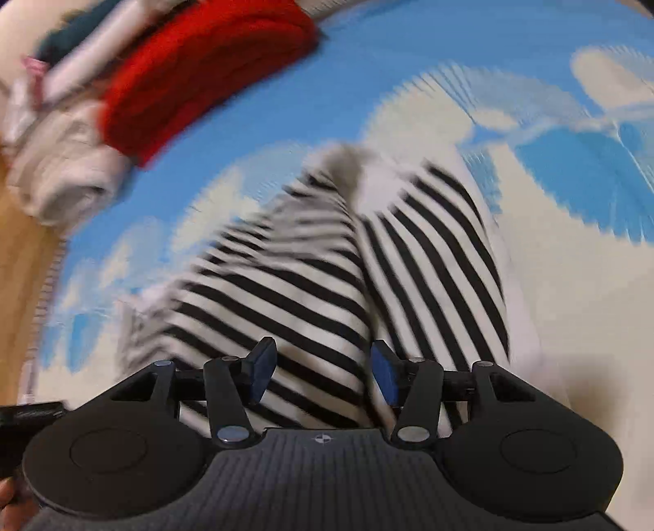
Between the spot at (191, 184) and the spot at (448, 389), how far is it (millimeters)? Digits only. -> 526
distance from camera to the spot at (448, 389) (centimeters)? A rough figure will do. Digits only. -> 9
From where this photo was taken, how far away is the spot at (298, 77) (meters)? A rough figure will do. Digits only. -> 0.50
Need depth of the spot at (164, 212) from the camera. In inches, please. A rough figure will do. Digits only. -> 19
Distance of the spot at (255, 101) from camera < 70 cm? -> yes
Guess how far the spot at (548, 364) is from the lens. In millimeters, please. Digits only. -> 150
